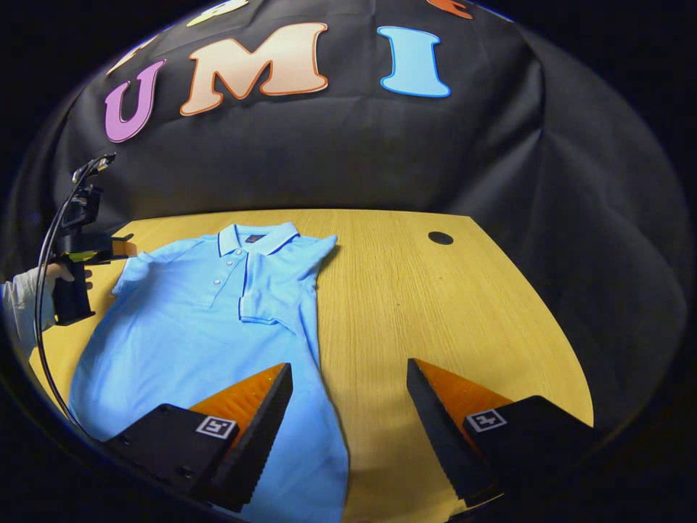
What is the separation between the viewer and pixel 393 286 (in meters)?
0.320

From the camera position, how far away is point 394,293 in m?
0.307

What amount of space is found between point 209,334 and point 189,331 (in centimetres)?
3.3

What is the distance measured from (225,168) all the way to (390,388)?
57.7cm

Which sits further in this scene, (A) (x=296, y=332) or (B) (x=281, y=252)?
(B) (x=281, y=252)

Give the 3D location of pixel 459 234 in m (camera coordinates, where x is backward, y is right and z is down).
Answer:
(-0.457, 0.240, -0.066)

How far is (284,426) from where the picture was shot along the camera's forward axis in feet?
0.498

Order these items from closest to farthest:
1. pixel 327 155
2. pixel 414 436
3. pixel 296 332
pixel 414 436
pixel 296 332
pixel 327 155

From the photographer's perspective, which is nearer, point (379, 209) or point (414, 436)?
point (414, 436)

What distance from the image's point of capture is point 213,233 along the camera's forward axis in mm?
446

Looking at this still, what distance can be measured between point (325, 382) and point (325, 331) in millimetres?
70

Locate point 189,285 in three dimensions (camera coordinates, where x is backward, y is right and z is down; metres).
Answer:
(-0.301, -0.249, 0.041)

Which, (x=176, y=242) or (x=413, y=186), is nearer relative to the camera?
(x=176, y=242)

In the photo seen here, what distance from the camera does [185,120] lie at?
1.131 ft

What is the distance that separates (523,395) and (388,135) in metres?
0.579

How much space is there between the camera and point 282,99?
14.41 inches

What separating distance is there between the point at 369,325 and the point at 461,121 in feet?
1.879

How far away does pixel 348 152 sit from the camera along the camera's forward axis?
470 mm

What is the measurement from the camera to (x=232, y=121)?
378 millimetres

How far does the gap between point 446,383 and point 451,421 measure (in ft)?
0.123

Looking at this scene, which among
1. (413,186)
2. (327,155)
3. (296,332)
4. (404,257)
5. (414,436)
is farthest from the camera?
(413,186)

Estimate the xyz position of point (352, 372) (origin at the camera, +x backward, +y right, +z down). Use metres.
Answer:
(-0.208, 0.004, 0.125)

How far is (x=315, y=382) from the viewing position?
190mm
